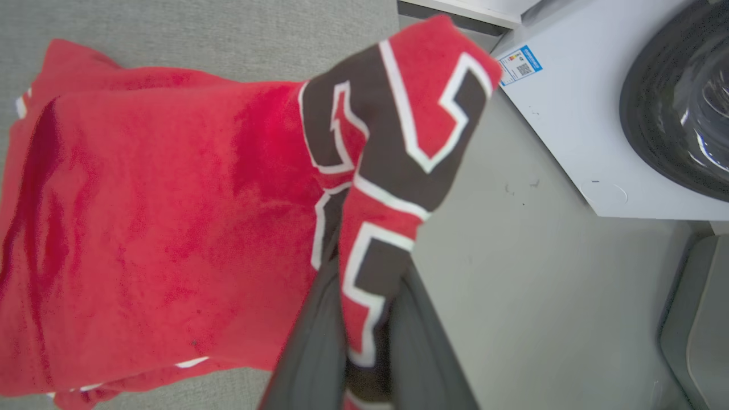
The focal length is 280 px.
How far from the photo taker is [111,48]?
13.7 centimetres

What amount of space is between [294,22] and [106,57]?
0.350 feet

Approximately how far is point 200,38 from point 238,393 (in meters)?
0.214

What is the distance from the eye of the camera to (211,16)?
6.20 inches

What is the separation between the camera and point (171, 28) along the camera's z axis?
0.149 metres

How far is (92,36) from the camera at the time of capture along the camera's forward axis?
133 mm

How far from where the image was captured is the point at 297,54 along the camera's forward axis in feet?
0.588

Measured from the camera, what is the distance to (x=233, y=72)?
0.162m

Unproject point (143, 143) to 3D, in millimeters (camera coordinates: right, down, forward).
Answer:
(-98, -26, 122)

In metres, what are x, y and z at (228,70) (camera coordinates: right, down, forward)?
(-0.079, -0.077, 0.161)

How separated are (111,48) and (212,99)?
71 mm

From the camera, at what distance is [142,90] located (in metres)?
0.119

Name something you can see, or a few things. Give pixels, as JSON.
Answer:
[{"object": "white washing machine", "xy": [574, 136]}, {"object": "garment", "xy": [136, 227]}, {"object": "dark round door", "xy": [683, 102]}, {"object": "pale floor", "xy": [524, 296]}]

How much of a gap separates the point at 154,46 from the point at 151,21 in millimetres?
14

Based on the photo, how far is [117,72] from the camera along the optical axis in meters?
0.127
